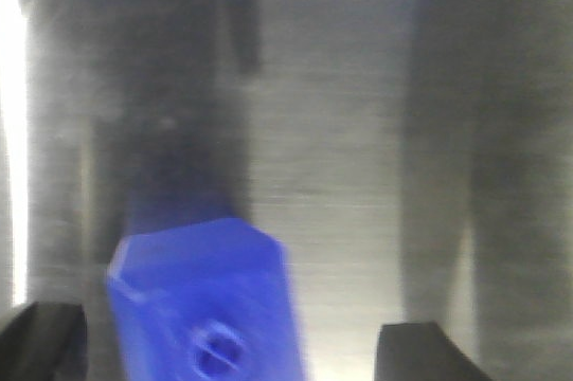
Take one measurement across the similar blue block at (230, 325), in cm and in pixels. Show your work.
Physical size ≈ 4.3 cm
Edges: (121, 347), (292, 313)
Apparent size = √((292 - 121)² + (347 - 313)²) = 174 px
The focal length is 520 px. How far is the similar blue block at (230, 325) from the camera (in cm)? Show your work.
Distance from the camera = focal length · physical size / apparent size = 520 · 4.3 / 174 = 12.9 cm
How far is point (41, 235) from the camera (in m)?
0.179
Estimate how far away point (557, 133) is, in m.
0.208
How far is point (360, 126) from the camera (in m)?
0.193
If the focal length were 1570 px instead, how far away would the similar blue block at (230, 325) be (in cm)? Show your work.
Distance from the camera = focal length · physical size / apparent size = 1570 · 4.3 / 174 = 38.8 cm
